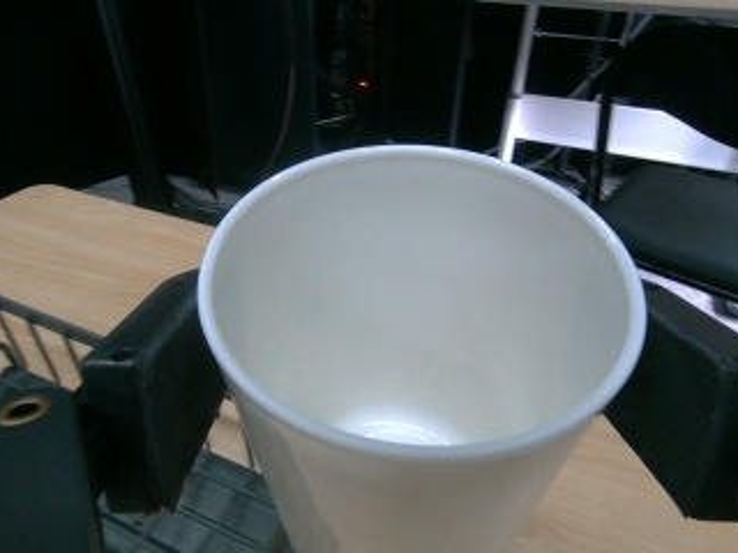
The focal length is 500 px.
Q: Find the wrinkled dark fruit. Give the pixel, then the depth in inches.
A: I can't find the wrinkled dark fruit in this picture.
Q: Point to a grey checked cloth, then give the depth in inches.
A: No grey checked cloth in view, so I can't say.
Q: Along the viewing direction, how far away is pixel x=582, y=326 in inches? Roughly is fine.
A: It's 3 inches away.
